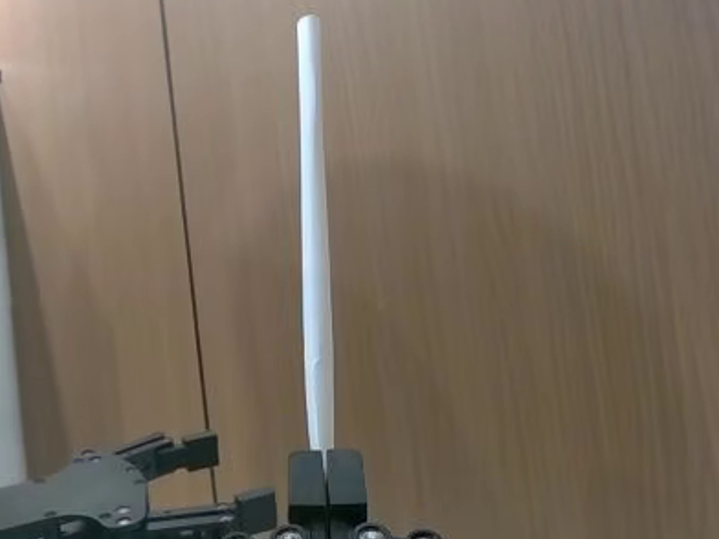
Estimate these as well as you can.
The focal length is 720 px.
### I need to know: is point (466, 54) over 280 millimeters from the camera? Answer yes or no.
Yes.

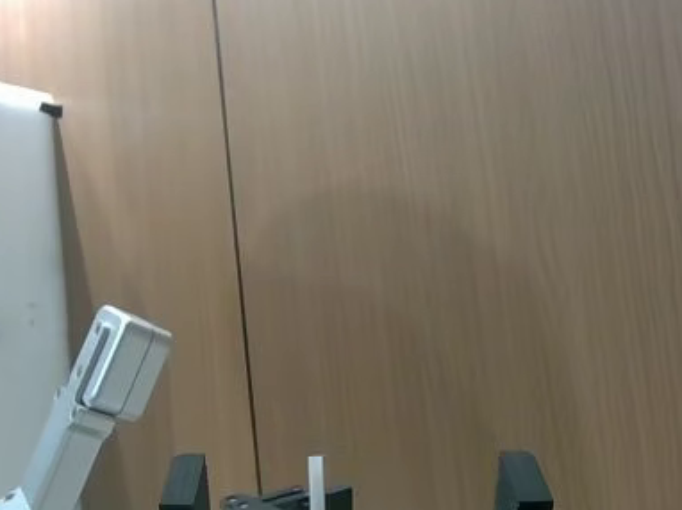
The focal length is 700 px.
### I need to know: is point (520, 54) over 800 millimeters from the camera? Answer yes or no.
No.

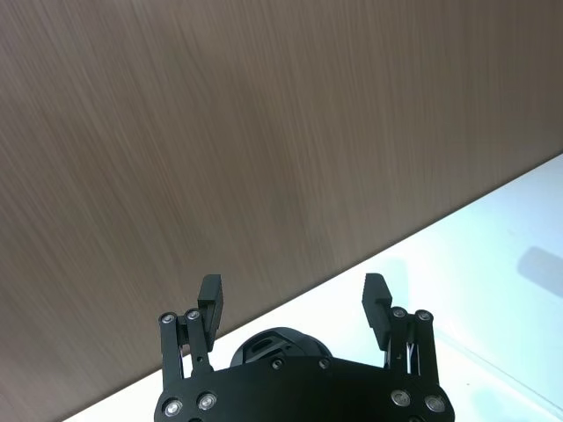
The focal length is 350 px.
### I need to know: is point (489, 149) over 300 millimeters from the camera? Answer yes or no.
Yes.

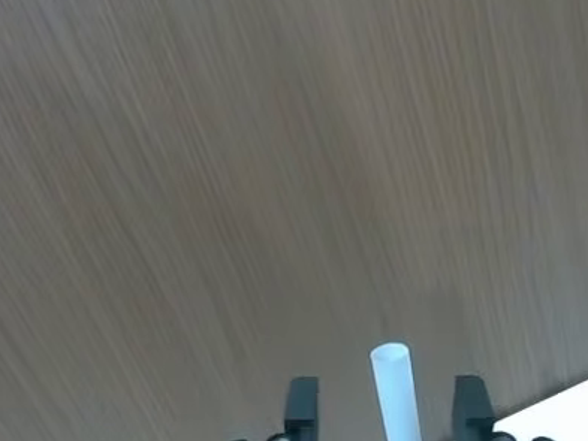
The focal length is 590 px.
### I need to know: is point (322, 242) over 800 millimeters from the camera? Answer yes or no.
No.

